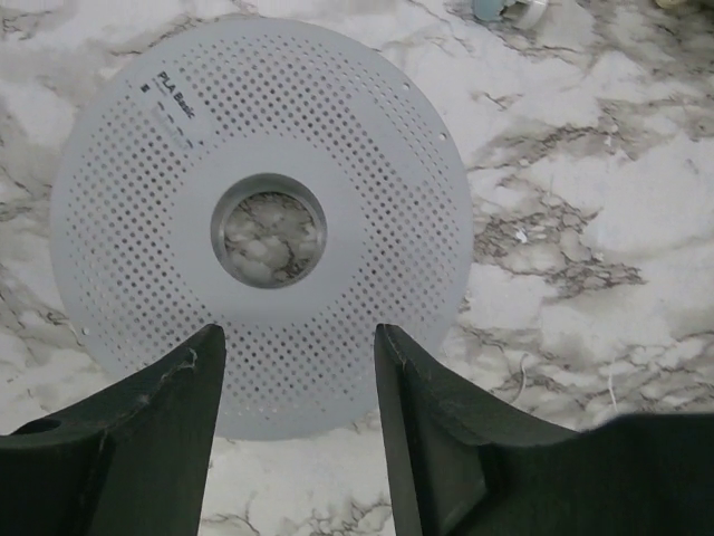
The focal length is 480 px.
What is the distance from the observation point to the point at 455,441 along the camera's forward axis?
0.063 meters

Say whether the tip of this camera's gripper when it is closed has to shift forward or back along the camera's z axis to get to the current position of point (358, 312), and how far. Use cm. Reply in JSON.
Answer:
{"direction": "forward", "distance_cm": 8.5}

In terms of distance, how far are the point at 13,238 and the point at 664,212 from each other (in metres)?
0.409

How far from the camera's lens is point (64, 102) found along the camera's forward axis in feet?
0.887

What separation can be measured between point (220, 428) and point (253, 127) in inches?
5.58

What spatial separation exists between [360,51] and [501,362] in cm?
20.5

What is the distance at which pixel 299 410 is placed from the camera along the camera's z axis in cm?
22.8

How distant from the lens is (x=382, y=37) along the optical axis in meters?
0.300

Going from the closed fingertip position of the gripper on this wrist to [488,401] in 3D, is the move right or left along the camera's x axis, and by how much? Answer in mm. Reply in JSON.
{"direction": "right", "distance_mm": 41}

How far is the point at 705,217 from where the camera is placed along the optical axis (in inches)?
13.28

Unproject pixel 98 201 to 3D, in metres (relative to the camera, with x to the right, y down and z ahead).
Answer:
(-0.118, -0.030, 0.212)

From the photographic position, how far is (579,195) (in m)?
0.323

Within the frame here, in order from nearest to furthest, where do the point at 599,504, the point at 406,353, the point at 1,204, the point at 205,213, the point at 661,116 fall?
the point at 599,504 → the point at 406,353 → the point at 205,213 → the point at 1,204 → the point at 661,116

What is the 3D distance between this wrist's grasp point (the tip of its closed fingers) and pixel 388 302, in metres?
0.093

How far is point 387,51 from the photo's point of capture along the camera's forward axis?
30.1 cm

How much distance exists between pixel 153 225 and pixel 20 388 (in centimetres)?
14.7

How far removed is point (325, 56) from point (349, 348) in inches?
5.48

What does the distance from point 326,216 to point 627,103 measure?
0.230 meters

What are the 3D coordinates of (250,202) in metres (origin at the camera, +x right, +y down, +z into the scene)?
(-0.064, -0.039, 0.288)

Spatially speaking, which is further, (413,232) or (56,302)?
(56,302)

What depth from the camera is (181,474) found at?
9.4cm

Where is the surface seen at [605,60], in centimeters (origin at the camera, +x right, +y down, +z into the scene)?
(16.1, -13.5, 32.5)

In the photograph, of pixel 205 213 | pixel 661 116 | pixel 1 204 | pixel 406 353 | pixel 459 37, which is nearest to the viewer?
pixel 406 353

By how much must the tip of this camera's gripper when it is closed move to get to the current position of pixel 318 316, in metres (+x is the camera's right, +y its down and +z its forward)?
(-0.002, 0.003, 0.082)

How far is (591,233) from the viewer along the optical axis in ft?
1.064

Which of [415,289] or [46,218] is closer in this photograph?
[415,289]

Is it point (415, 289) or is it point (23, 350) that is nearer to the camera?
point (415, 289)
